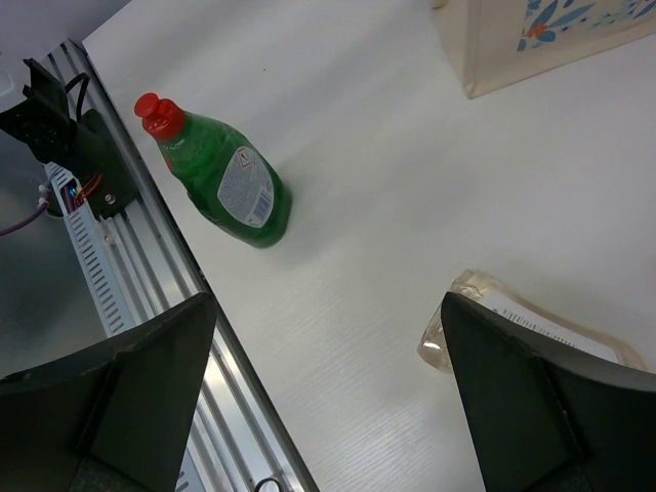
Camera distance of pixel column 546, row 118 (centimetres)? Digits only.
40.9
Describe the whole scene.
A green bottle with a red cap stands on a white tabletop, and a clear container with a white label lies on its side nearby. Part of a pale box with a blue floral pattern shows at the top. Two dark gripper fingers reach in from the bottom, and a metal frame with some wiring runs along the left.
Quick sanity check: pixel column 612, row 234 more than 48 cm out from the camera?
no
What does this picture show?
It shows a gripper's view of a white table with a green bottle, a clear container on its side and part of a patterned box.
The table at column 410, row 246 or pixel column 87, row 93: which one is nearer the camera?
table at column 410, row 246
distance from camera to pixel column 111, row 131 (centimetres)? Digits only.
59.3
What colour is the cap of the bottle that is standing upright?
The cap is red.
